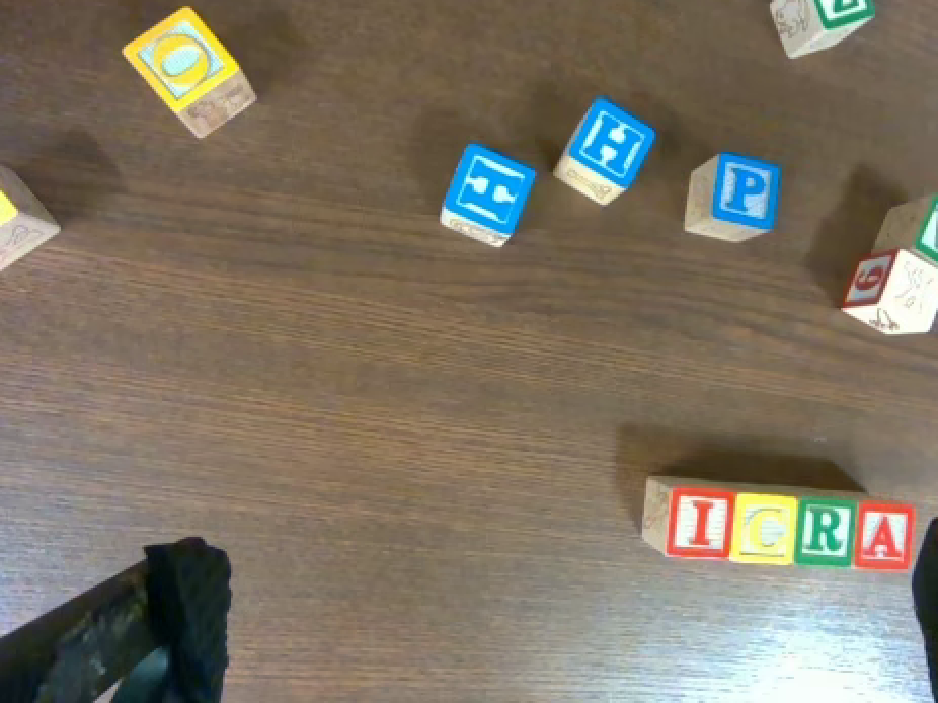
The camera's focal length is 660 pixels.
Filling the blank in 'the block near (189,67) is to the ___ of the blue-faced cube near (612,142)', which word makes it false, right or left?
Answer:
right
If only the left half of the picture were kept, would the block near (189,67) be cropped out?
Answer:
no
